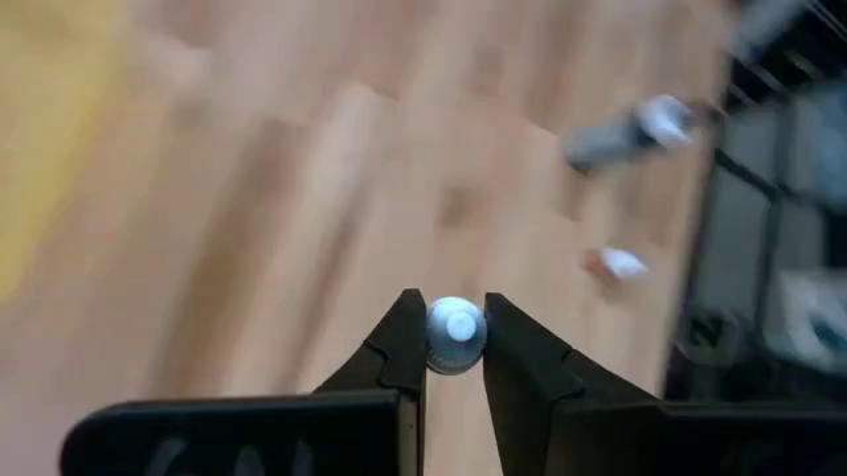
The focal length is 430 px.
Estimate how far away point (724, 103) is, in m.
0.467
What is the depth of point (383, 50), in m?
0.315
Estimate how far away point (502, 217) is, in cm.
34.3
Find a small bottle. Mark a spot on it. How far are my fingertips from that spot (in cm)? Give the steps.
Where the fingertips would meet: at (466, 316), depth ≈ 11.0 cm
Small bottle: at (457, 328), depth ≈ 8.8 cm
Forward = object depth − fingertip depth = 8.8 − 11.0 = -2.2 cm
Right of the fingertips ≈ -0.4 cm
Down from the fingertips ≈ -0.1 cm
Distance = √(forward² + right² + down²) = √((-2.2)² + (-0.4)² + (-0.1)²) = 2.2 cm
